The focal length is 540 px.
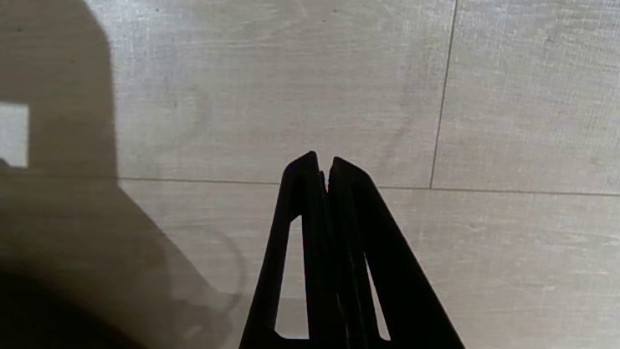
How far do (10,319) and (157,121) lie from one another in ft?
0.664

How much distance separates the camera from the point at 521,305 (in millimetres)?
510

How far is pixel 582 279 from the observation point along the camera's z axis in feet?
1.653

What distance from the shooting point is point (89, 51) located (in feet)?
1.376

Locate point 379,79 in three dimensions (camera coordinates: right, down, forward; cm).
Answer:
(5.4, -7.5, 43.7)

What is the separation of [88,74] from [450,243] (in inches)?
13.34

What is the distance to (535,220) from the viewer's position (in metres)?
0.483

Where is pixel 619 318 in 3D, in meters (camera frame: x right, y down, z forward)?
(0.294, 0.137, 0.521)

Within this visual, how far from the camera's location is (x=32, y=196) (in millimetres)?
454

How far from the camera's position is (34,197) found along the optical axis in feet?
1.491

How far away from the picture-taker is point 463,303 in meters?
0.507

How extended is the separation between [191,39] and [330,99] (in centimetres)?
12.0

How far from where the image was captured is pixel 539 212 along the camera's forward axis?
1.578 ft

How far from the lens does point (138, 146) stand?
0.445m

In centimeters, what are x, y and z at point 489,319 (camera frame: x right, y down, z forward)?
(16.8, 13.7, 51.4)

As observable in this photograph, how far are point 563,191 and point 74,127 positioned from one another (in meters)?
0.418

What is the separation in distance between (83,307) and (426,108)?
0.356 meters

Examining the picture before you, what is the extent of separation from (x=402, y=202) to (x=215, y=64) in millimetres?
195
